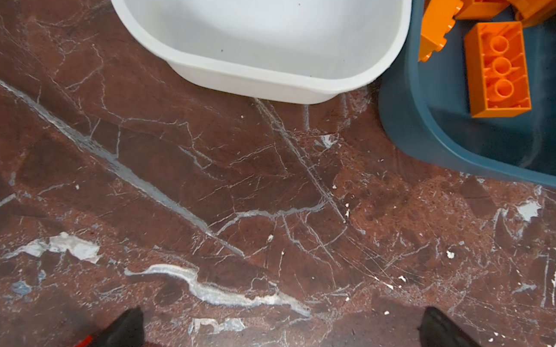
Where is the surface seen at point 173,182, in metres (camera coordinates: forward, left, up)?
(0.201, 0.072, -0.006)

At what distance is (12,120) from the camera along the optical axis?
19.2 centimetres

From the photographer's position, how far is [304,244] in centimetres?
20.9

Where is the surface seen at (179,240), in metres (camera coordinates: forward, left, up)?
(0.199, 0.066, -0.042)

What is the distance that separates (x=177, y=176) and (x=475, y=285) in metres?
0.234

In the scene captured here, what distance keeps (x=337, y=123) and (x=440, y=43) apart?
0.087m

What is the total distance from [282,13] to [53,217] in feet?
0.679

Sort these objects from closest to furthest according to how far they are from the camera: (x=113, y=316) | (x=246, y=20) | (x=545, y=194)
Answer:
(x=113, y=316) → (x=246, y=20) → (x=545, y=194)

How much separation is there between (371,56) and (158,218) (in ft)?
0.550

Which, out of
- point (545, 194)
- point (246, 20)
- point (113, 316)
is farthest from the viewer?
point (545, 194)

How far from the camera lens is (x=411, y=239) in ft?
0.717

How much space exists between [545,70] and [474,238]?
0.484ft

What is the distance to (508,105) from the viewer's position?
0.213 m

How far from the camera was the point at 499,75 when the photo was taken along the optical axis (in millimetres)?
209

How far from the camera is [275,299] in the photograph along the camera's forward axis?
8.01 inches

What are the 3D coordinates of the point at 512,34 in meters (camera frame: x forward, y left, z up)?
(0.213, -0.178, 0.099)

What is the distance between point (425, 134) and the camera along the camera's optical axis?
16.5 centimetres

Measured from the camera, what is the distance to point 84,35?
0.662 ft

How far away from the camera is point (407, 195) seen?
22.1 centimetres

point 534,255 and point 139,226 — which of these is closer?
point 139,226

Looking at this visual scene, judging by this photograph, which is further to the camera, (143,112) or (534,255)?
(534,255)

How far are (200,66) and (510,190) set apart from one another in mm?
250

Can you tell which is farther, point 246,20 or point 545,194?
point 545,194
